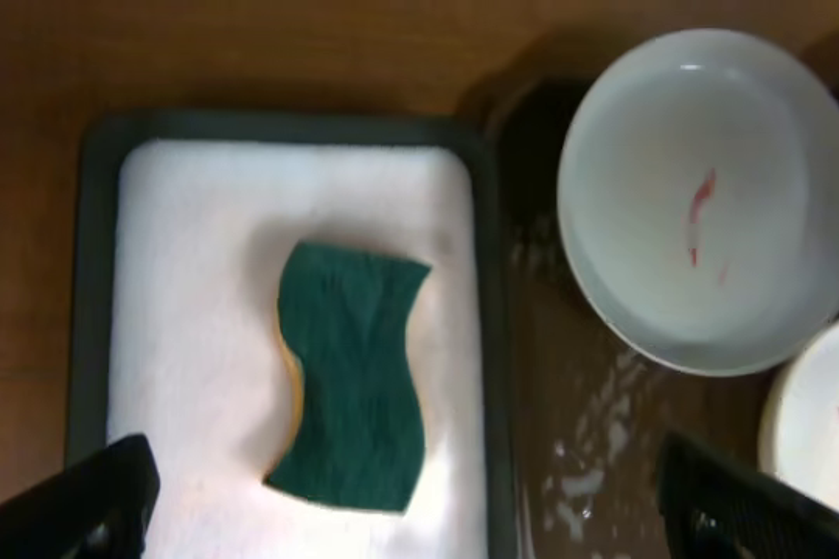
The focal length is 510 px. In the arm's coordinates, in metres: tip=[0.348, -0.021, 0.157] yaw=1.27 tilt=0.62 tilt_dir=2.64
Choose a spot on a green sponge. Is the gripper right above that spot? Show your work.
Green sponge: at (353, 373)
Where the gripper would land: (363, 398)
Error right in the image ~ -0.005 m
Error up in the image ~ 0.011 m
Image right, in the arm's axes = (cos(yaw), sin(yaw)) = (cos(1.27), sin(1.27)) = (0.296, 0.955)
Image up, in the arm's axes = (-sin(yaw), cos(yaw)) = (-0.955, 0.296)
Move = error right * image right + error up * image up = -0.005 * (0.296, 0.955) + 0.011 * (-0.955, 0.296) = (-0.012, -0.002) m
Goal = tip + move = (0.348, -0.021) + (-0.012, -0.002) = (0.336, -0.023) m
Distance to move = sqrt((-0.012)**2 + (-0.002)**2) = 0.012 m
Lined up (within 0.02 m)? 0.012 < 0.02, so yes
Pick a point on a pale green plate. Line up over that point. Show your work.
Pale green plate: at (710, 194)
Where the gripper would land: (363, 398)
Error right in the image ~ 0.199 m
Error up in the image ~ 0.112 m
Image right, in the arm's axes = (cos(yaw), sin(yaw)) = (cos(1.27), sin(1.27)) = (0.296, 0.955)
Image up, in the arm's axes = (-sin(yaw), cos(yaw)) = (-0.955, 0.296)
Move = error right * image right + error up * image up = 0.199 * (0.296, 0.955) + 0.112 * (-0.955, 0.296) = (-0.048, 0.223) m
Goal = tip + move = (0.348, -0.021) + (-0.048, 0.223) = (0.300, 0.202) m
Distance to move = sqrt((-0.048)**2 + 0.223**2) = 0.228 m
Lined up to begin with (within 0.02 m)? 0.228 >= 0.02, so no
